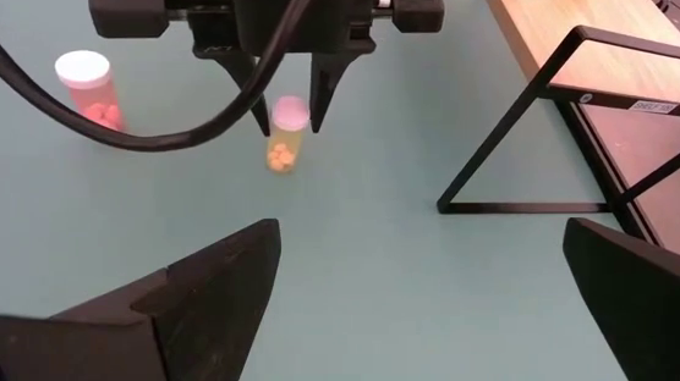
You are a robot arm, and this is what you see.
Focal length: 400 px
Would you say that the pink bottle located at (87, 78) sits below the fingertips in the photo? no
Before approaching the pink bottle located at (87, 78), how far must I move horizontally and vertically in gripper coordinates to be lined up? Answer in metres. 0.183 metres left, 0.023 metres up
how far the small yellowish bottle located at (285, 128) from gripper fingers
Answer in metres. around 0.181 metres
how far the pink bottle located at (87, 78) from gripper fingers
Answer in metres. around 0.227 metres
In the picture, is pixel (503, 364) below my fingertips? yes
